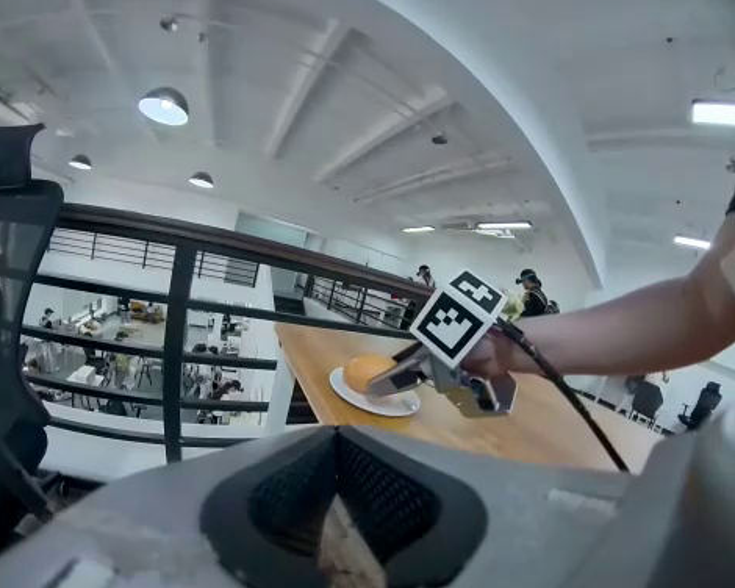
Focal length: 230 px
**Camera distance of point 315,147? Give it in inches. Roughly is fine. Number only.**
188

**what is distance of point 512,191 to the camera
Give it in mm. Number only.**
4265

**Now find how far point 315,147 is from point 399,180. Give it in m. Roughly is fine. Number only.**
2.05

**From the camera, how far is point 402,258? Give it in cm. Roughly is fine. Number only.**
724

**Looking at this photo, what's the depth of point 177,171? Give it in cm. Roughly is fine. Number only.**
426

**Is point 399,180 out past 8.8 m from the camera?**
No

